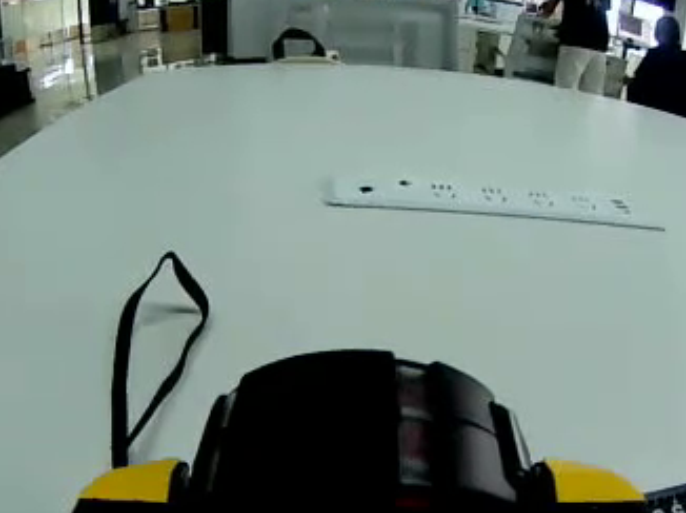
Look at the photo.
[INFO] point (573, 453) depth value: 6.0 in
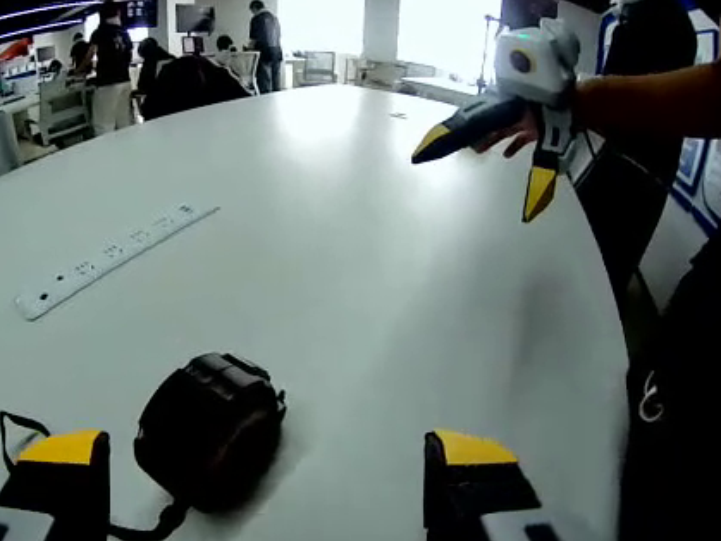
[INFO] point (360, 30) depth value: 187.4 in
